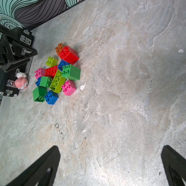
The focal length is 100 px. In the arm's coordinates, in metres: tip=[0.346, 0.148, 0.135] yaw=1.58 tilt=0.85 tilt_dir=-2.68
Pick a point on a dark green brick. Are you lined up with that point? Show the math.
Dark green brick: pixel (71, 72)
Where the gripper would land, going straight down: (138, 136)
Gap right in the image ≈ -0.167 m
Gap up in the image ≈ 0.152 m
Image right, in the arm's axes = (cos(yaw), sin(yaw)) = (cos(1.58), sin(1.58)) = (-0.009, 1.000)
Image up, in the arm's axes = (-sin(yaw), cos(yaw)) = (-1.000, -0.009)
Move = gap right × image right + gap up × image up = -0.167 × (-0.009, 1.000) + 0.152 × (-1.000, -0.009) = (-0.150, -0.168) m
New position = tip + move = (0.346, 0.148) + (-0.150, -0.168) = (0.196, -0.020) m
Length of the move = √((-0.150)² + (-0.168)²) = 0.225 m
Lined up (within 0.02 m)? 0.225 ≥ 0.02, so no
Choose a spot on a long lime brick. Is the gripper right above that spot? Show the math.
Long lime brick: pixel (57, 81)
Where the gripper would land, going straight down: (138, 136)
Gap right in the image ≈ -0.251 m
Gap up in the image ≈ 0.147 m
Image right, in the arm's axes = (cos(yaw), sin(yaw)) = (cos(1.58), sin(1.58)) = (-0.009, 1.000)
Image up, in the arm's axes = (-sin(yaw), cos(yaw)) = (-1.000, -0.009)
Move = gap right × image right + gap up × image up = -0.251 × (-0.009, 1.000) + 0.147 × (-1.000, -0.009) = (-0.145, -0.252) m
New position = tip + move = (0.346, 0.148) + (-0.145, -0.252) = (0.201, -0.104) m
Length of the move = √((-0.145)² + (-0.252)²) = 0.291 m
Lined up (within 0.02 m)? 0.291 ≥ 0.02, so no
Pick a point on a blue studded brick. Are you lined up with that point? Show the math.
Blue studded brick: pixel (51, 97)
Where the gripper would land, going straight down: (138, 136)
Gap right in the image ≈ -0.262 m
Gap up in the image ≈ 0.097 m
Image right, in the arm's axes = (cos(yaw), sin(yaw)) = (cos(1.58), sin(1.58)) = (-0.009, 1.000)
Image up, in the arm's axes = (-sin(yaw), cos(yaw)) = (-1.000, -0.009)
Move = gap right × image right + gap up × image up = -0.262 × (-0.009, 1.000) + 0.097 × (-1.000, -0.009) = (-0.095, -0.263) m
New position = tip + move = (0.346, 0.148) + (-0.095, -0.263) = (0.251, -0.115) m
Length of the move = √((-0.095)² + (-0.263)²) = 0.280 m
Lined up (within 0.02 m)? 0.280 ≥ 0.02, so no
